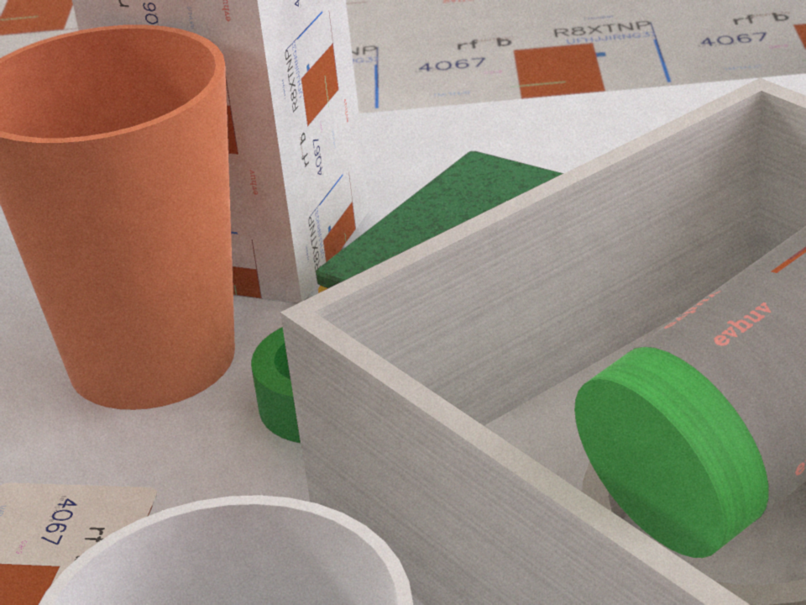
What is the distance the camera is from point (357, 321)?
0.50m

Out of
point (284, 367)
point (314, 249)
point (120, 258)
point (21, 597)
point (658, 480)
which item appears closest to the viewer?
point (658, 480)

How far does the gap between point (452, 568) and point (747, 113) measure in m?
0.20

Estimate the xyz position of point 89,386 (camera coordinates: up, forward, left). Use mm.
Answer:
(-29, 587, 107)

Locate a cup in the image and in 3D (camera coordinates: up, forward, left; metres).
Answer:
(123, 207), at (0.030, 0.534, 0.087)

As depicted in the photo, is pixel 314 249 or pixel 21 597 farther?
pixel 314 249

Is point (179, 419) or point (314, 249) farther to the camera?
point (314, 249)

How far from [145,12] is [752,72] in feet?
5.50

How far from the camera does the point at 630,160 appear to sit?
55.1 cm

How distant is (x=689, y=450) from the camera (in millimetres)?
396

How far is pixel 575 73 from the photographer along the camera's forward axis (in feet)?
7.25

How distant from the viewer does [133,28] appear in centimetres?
58.4

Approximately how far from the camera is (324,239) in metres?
0.65

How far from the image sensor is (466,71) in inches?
88.24

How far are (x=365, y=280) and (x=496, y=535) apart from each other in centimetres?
9.6

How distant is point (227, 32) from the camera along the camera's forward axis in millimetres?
578

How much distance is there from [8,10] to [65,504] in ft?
6.97

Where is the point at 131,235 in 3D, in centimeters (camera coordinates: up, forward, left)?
(2.1, 54.1, 8.5)
